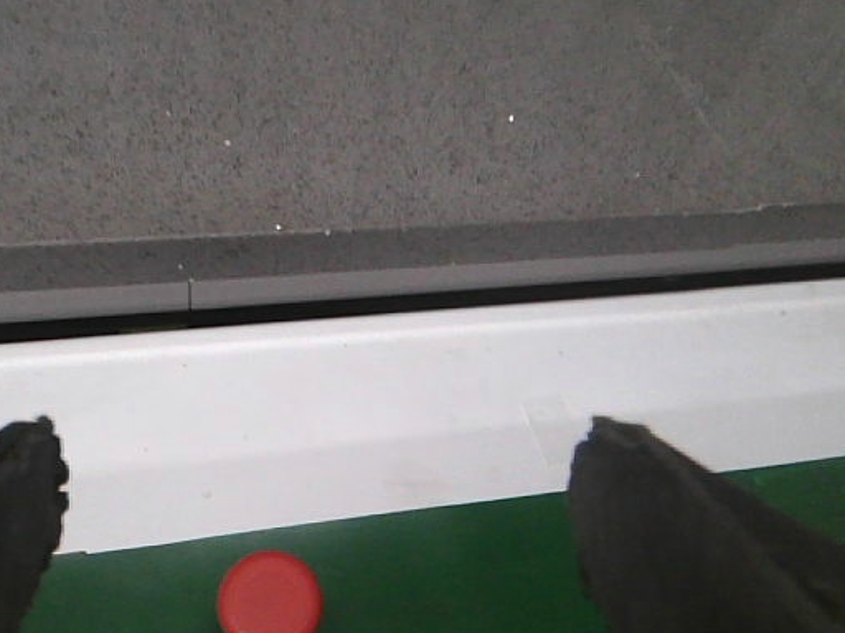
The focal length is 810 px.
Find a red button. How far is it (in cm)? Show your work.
Location: (271, 600)
Opposite edges: (218, 604), (321, 604)
Size in pixels = 321 - 218 = 103 px
Physical size: about 3.7 cm
Distance = focal length * physical size / size in pixels = 810 * 3.7 / 103 = 29.1 cm
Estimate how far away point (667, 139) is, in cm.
57.7
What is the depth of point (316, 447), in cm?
49.4
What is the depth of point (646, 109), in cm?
59.5
